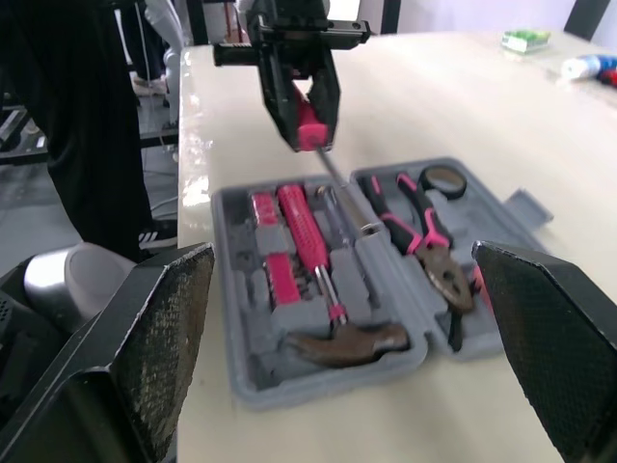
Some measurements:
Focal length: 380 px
more remote of the surface at x=217, y=411 and the surface at x=161, y=354: The surface at x=217, y=411
distant one of the surface at x=609, y=116, the surface at x=229, y=408: The surface at x=609, y=116
the surface at x=416, y=317 camera distance: 25.2 cm
farther object (the surface at x=419, y=443 | the surface at x=447, y=310): The surface at x=447, y=310
Euclidean distance the surface at x=447, y=310 to the surface at x=217, y=411: 16.4 cm
the surface at x=419, y=443 → the surface at x=609, y=116 length: 55.3 cm
distance the surface at x=229, y=408 to the surface at x=161, y=354: 17.5 cm
